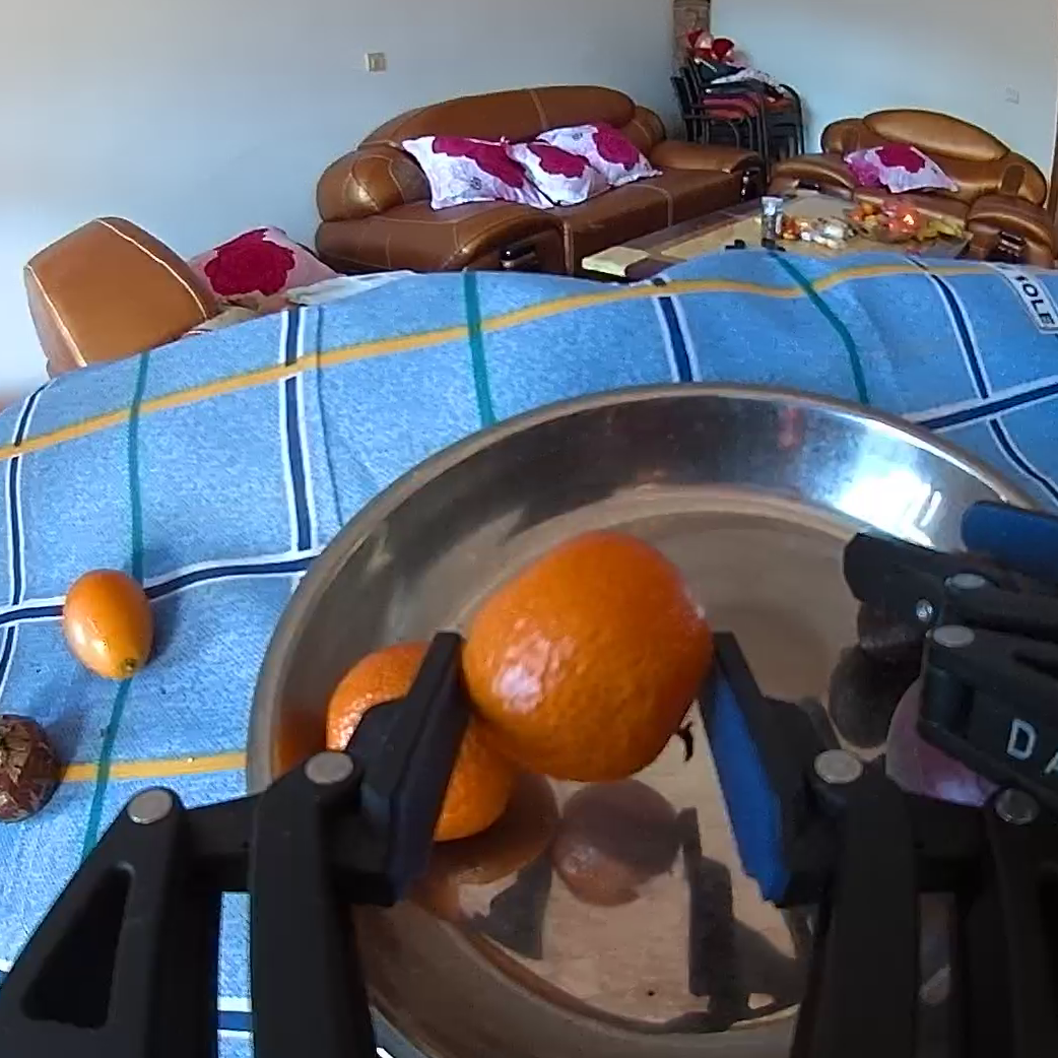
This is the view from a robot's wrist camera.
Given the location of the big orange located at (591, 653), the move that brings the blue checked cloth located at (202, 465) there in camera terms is 15 cm right, 4 cm down and 13 cm back.
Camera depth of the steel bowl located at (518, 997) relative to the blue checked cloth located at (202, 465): closer.
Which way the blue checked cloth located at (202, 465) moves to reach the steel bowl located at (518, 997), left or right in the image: right.
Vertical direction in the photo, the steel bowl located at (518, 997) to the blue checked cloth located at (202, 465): up.
